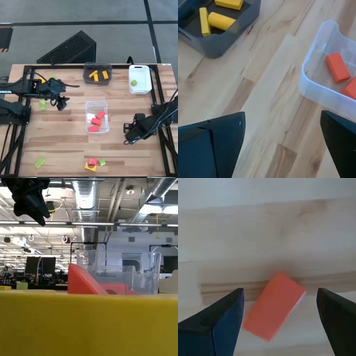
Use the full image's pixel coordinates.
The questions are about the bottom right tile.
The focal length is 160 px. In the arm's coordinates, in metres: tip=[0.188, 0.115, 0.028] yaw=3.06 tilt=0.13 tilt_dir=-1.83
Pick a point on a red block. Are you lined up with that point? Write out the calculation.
Red block: at (274, 306)
Spot straight below the gripper: (277, 280)
Gap right in the image ~ -0.002 m
Gap up in the image ~ -0.022 m
Image right, in the arm's axes = (cos(yaw), sin(yaw)) = (cos(3.06), sin(3.06)) = (-0.997, 0.082)
Image up, in the arm's axes = (-sin(yaw), cos(yaw)) = (-0.082, -0.997)
Move = gap right * image right + gap up * image up = -0.002 * (-0.997, 0.082) + (-0.022) * (-0.082, -0.997) = (0.004, 0.022) m
New position = tip + move = (0.188, 0.115) + (0.004, 0.022) = (0.192, 0.137) m
Length of the move = sqrt(0.004**2 + 0.022**2) = 0.022 m
Lined up (within 0.02 m)? 0.022 >= 0.02, so no
